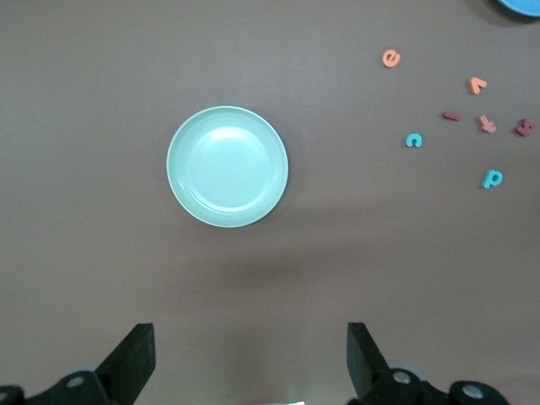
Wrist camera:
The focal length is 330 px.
Question: The green plate at pixel (228, 166) width? Answer in centimetres.
Answer: 19.6 cm

